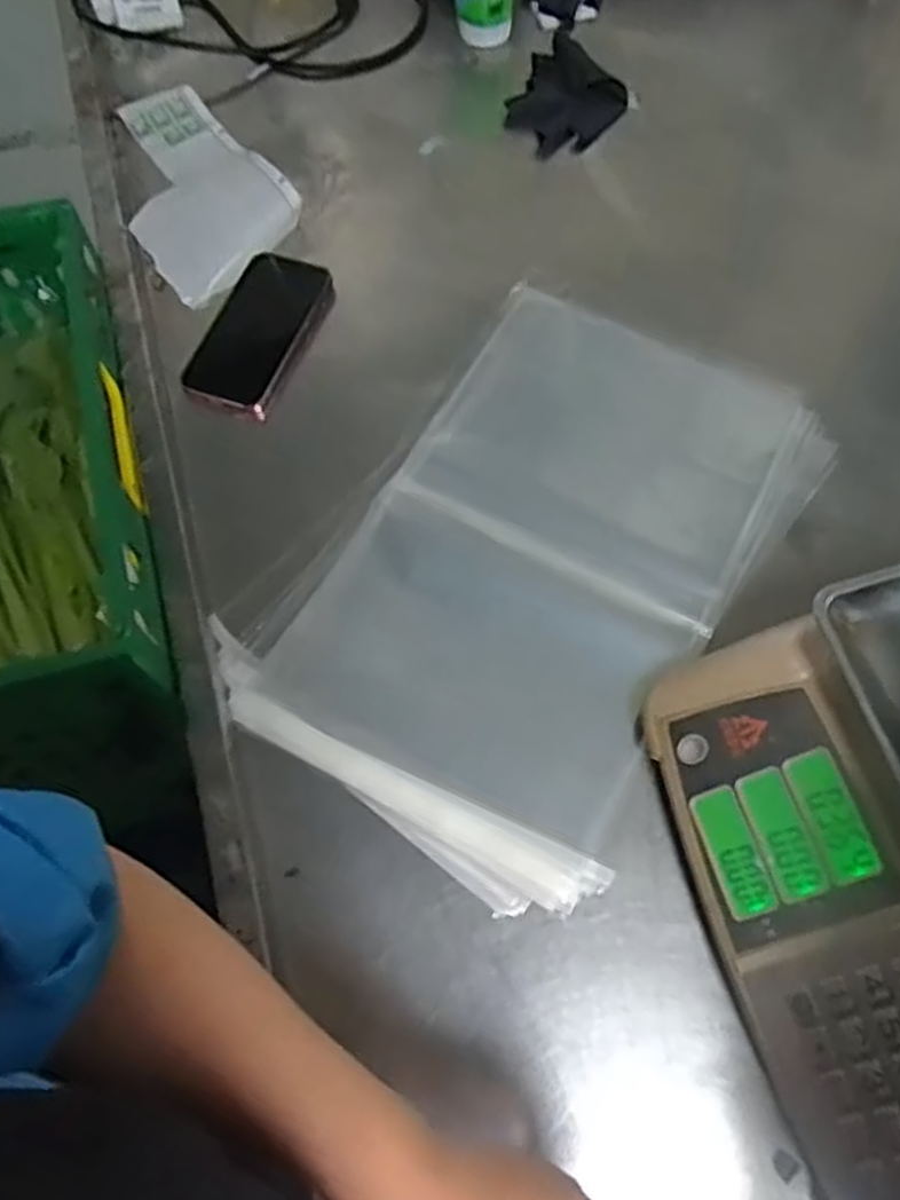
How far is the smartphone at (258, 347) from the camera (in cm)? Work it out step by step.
Edges: (304, 260), (217, 405)
Physical span across the line of sight ≈ 13.8 cm
Span in pixels = √((304 - 217)² + (405 - 260)²) = 169 px
Focal length ≈ 850 px
Depth = focal length · physical span / span in pixels = 850 · 13.8 / 169 = 69.4 cm
